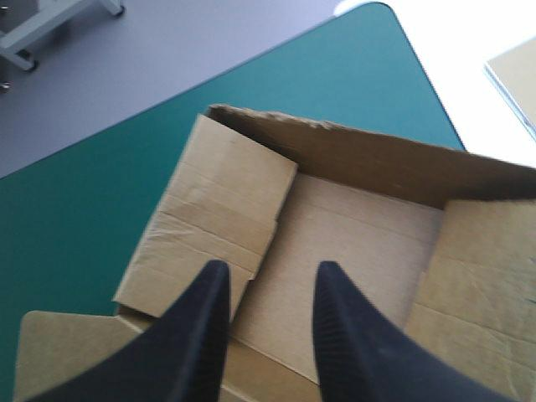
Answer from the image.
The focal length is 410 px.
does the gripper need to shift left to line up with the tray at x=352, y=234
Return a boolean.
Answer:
False
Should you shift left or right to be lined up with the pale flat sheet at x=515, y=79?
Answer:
Right
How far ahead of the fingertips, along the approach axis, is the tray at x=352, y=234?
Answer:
24.4 cm
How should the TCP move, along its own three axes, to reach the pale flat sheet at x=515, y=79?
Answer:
Right 22.4 cm / up 2.5 cm / forward 28.7 cm
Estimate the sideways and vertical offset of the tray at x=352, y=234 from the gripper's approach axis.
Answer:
Right 7.8 cm / down 11.1 cm
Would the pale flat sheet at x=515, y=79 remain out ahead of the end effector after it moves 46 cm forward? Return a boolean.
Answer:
False
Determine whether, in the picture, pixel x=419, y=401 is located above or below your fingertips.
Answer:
Below
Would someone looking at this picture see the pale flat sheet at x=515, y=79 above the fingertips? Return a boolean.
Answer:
True
